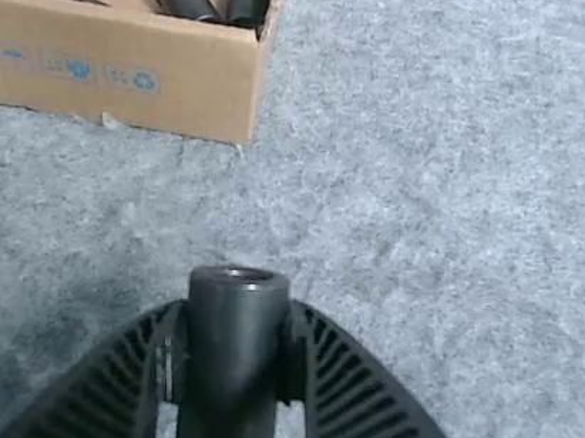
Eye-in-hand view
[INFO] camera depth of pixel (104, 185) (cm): 21.6
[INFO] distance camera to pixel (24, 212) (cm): 20.7
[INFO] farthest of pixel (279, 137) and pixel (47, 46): pixel (279, 137)
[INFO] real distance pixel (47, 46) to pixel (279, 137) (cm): 8.5
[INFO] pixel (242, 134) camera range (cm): 22.8
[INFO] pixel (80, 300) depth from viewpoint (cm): 19.2
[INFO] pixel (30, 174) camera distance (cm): 21.6
